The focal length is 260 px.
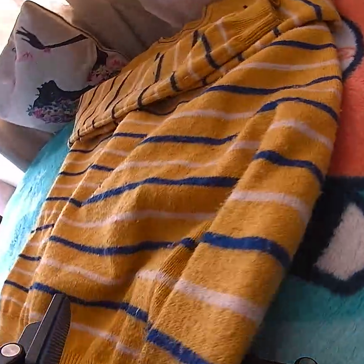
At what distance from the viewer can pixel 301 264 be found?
3.70 inches

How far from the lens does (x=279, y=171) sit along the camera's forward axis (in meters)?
0.090

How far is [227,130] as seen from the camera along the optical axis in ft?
0.480

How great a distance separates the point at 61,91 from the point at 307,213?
1.771 feet

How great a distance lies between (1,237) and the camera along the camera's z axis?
483mm

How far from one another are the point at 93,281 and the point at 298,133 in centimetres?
11.4

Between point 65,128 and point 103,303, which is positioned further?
point 65,128

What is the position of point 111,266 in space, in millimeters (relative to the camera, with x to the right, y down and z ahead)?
(-33, 40, 114)

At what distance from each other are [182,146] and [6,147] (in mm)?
752

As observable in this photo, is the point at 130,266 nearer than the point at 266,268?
No

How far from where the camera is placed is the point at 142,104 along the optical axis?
24.2 centimetres

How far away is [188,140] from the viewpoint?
0.490 feet

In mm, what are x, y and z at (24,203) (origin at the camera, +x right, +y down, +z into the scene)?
(-333, 37, 477)

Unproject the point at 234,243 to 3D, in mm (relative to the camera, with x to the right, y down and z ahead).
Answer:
(17, 19, 80)

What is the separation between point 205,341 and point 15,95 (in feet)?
1.984

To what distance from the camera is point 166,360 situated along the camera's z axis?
67 millimetres

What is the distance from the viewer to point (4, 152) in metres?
0.675

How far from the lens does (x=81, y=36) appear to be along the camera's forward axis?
416 millimetres

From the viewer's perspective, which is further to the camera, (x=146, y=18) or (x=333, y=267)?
(x=146, y=18)

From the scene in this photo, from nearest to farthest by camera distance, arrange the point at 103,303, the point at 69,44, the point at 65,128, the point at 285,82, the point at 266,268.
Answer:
1. the point at 266,268
2. the point at 103,303
3. the point at 285,82
4. the point at 69,44
5. the point at 65,128

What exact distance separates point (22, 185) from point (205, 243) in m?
0.682

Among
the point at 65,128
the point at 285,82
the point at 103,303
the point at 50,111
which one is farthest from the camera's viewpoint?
the point at 65,128

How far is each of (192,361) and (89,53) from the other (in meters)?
0.520
